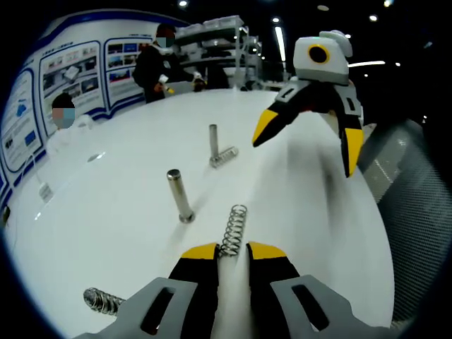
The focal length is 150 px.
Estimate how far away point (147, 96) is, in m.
1.16
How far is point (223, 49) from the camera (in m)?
2.76
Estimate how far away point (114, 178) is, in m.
0.20
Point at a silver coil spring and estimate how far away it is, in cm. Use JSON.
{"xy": [233, 224], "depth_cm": 14.0}
